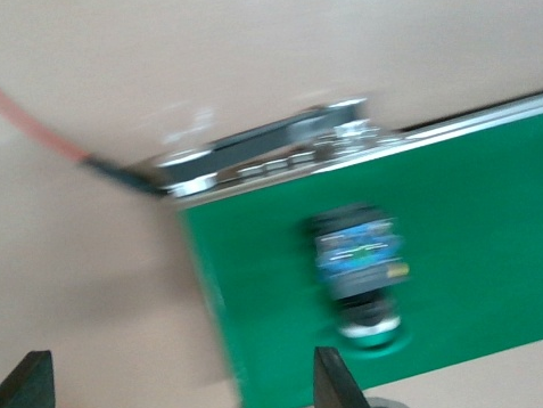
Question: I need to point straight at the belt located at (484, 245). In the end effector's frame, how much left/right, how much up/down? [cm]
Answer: Right by 16.8cm, up by 2.3cm.

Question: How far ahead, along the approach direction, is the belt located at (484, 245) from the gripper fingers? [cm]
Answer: 9.4cm.

